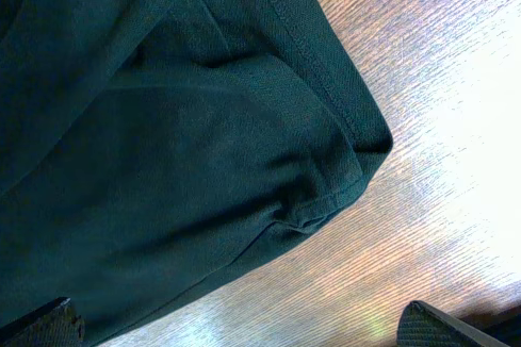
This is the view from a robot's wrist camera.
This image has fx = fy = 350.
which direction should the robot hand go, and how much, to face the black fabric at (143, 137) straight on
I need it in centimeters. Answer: 6.2 cm left; 1.0 cm up
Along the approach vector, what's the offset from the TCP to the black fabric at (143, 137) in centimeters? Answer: approximately 14.4 cm
